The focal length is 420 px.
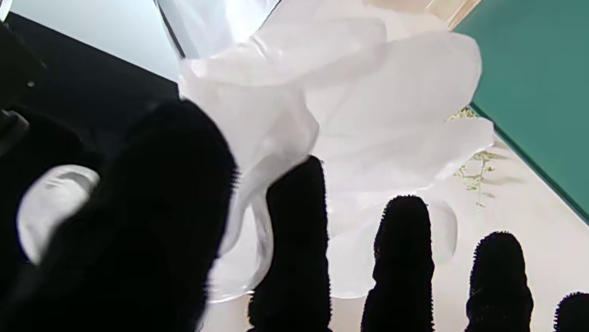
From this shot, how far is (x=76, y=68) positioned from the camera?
10.502 ft

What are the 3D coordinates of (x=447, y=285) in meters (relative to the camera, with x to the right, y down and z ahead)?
(0.251, 0.194, 0.645)

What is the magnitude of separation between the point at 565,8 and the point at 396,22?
62.8 cm

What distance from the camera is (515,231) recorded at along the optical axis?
588mm

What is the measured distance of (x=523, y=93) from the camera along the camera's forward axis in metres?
0.29

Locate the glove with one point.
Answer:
(338, 116)

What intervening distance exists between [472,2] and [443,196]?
0.35 metres

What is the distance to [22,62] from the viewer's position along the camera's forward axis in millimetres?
148

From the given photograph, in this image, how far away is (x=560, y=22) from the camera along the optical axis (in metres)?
0.28

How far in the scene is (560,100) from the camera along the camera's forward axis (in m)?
0.27

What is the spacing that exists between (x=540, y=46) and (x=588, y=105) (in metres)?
0.06

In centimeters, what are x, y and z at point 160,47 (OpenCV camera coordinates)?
(-90.3, -80.7, 326.1)

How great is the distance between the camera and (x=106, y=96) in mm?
3330

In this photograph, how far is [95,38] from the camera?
10.560 feet
